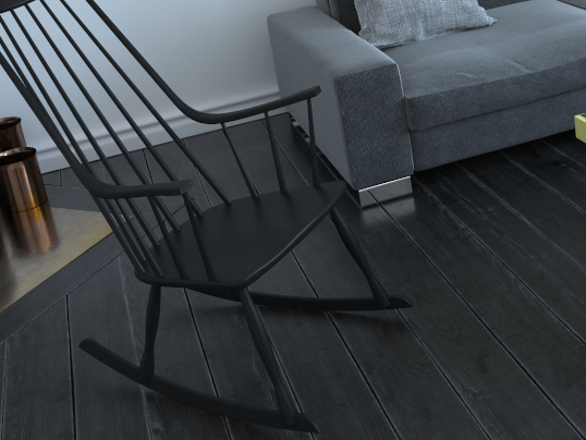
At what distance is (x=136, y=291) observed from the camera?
9.96 ft

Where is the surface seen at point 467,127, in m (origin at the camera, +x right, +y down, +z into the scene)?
(0.59, -0.31, 3.22)

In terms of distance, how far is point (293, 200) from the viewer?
8.24 feet

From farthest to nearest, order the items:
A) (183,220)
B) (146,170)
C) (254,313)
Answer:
1. (146,170)
2. (183,220)
3. (254,313)

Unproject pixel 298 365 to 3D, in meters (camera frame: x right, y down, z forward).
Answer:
(0.02, 0.36, 2.53)

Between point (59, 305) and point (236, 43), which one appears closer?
point (59, 305)

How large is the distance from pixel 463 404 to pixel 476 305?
406mm

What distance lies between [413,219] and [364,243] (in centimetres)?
20

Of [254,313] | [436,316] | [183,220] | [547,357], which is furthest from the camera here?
[183,220]

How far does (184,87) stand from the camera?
4.12 metres

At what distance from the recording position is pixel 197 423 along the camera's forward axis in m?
2.40

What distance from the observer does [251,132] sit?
4.10 meters

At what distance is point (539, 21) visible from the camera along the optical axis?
138 inches

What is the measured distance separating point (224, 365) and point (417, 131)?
1.07 meters

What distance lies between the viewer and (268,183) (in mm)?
3588

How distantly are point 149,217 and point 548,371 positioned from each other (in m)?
1.67

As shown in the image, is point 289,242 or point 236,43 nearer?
point 289,242

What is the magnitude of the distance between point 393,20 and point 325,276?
109 centimetres

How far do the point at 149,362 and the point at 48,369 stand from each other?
377 mm

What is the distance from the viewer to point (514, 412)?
86.9 inches

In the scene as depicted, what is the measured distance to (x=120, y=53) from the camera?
3.99 meters

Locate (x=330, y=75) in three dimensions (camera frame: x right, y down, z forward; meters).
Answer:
(0.12, -0.47, 3.09)
